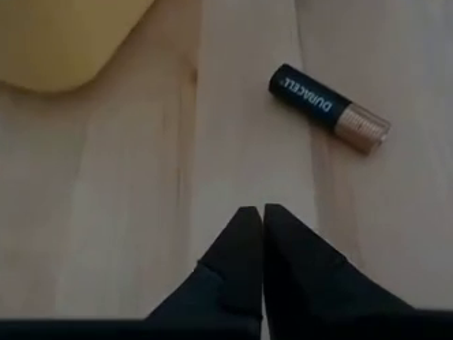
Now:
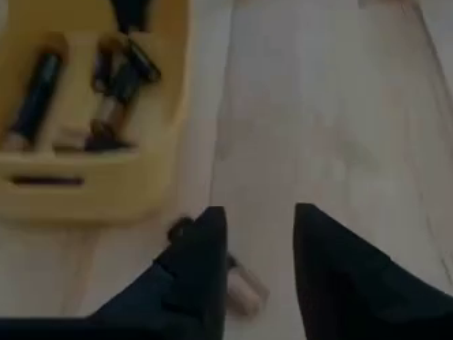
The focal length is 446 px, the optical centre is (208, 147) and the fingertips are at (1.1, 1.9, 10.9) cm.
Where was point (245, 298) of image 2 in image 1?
[365, 133]
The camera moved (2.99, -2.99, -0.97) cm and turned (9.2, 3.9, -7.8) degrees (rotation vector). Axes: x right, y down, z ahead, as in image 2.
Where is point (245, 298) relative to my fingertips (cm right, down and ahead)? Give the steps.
Match in image 1: (365, 133)
Lens distortion: small
Without the rotation = (365, 133) rotated by (-9.2, -3.9, 7.8) degrees = (329, 224)
Shift in x = 329 - 245 = 84 px
Pixels from centre = 329 - 208 = 121 px
Depth = (focal length * move right - pixels from centre * move ahead) / shift = (446 * 2.99 - 121 * (-0.97)) / 84 = (1333.54 - (-117.37)) / 84 = 1450.91 / 84 = 17.3 cm
Right of the camera = (x - centre x) * depth / focal length = (245 - 208) * 17.3 / 446 = 1.4 cm
Down from the camera = (y - centre y) * depth / focal length = (298 - 147) * 17.3 / 446 = 5.9 cm
Offset = (right, down, depth) - fingertips = (1.4, 5.9, 17.3) - (1.1, 1.9, 10.9) = (0.3, 4.0, 6.4) cm
Between the fingers? no
